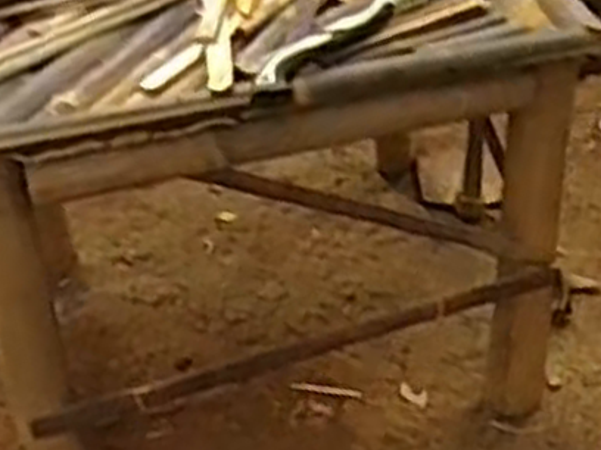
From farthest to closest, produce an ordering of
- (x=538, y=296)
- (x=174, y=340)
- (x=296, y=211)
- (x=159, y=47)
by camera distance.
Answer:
(x=296, y=211) > (x=174, y=340) > (x=538, y=296) > (x=159, y=47)

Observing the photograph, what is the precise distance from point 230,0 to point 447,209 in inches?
36.10

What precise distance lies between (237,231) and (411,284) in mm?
356

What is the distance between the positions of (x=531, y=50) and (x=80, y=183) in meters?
0.533

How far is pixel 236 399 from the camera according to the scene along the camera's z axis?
1.878 m

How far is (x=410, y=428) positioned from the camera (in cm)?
174.9

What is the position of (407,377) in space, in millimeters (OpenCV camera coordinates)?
(178, 253, 1857)

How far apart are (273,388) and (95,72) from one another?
710 millimetres

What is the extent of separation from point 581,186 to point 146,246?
88.2 centimetres

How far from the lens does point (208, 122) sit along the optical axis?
1276 mm

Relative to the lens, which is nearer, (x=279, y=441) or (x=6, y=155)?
(x=6, y=155)

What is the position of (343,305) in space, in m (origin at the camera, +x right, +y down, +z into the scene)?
(0.078, 0.143, 2.001)

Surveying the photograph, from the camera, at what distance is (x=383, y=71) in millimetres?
1280

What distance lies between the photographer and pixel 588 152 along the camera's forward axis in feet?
7.746

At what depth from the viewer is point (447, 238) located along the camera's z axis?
215.5 centimetres

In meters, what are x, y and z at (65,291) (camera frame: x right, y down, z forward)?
(-0.424, 0.123, 2.088)

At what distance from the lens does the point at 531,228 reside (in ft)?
5.010

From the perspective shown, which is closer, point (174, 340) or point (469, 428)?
point (469, 428)

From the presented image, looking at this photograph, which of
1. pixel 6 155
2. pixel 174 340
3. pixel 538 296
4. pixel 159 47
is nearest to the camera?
pixel 6 155

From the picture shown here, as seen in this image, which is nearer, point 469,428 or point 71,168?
point 71,168

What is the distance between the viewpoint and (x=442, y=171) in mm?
2292

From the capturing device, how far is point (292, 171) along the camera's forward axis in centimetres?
232.7

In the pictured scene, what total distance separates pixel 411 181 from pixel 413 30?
93.1cm
